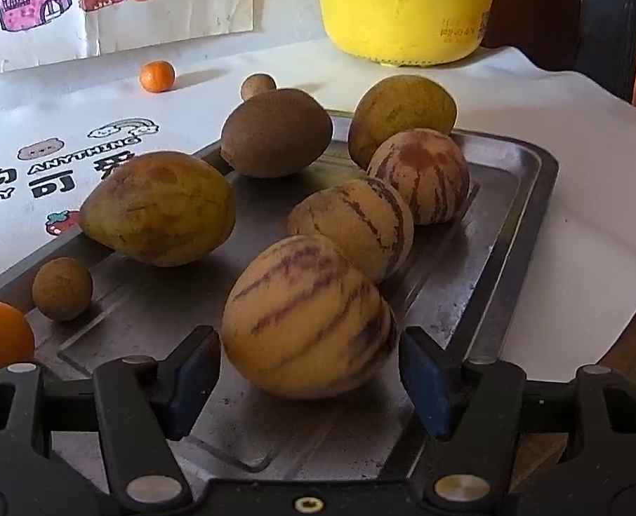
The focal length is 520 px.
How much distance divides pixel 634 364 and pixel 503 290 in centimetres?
7.2

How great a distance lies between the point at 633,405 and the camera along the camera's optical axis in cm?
7.3

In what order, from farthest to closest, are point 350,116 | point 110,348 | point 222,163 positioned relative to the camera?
point 350,116 → point 222,163 → point 110,348

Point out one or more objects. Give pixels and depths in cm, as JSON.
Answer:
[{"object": "yellow bowl", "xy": [402, 17], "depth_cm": 42.9}, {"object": "striped melon", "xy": [307, 315], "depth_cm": 12.6}]

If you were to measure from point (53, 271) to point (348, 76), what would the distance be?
1.143 feet

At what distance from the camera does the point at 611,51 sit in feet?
2.042

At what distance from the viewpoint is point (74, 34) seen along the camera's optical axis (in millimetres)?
429

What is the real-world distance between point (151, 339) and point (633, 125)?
403 millimetres

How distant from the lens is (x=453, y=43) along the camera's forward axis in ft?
1.493

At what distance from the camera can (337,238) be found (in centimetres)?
19.4

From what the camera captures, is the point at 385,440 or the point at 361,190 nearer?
the point at 385,440

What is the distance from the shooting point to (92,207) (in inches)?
8.66

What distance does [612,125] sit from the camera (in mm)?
374

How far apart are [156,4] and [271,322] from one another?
0.452 m

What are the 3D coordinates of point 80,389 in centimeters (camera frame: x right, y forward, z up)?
(-4.4, 8.9, -2.5)

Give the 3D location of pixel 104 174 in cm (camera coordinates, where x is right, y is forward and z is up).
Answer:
(-14.0, 32.1, 5.3)

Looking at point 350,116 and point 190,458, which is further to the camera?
point 350,116

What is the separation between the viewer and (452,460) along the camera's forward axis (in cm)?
6.4
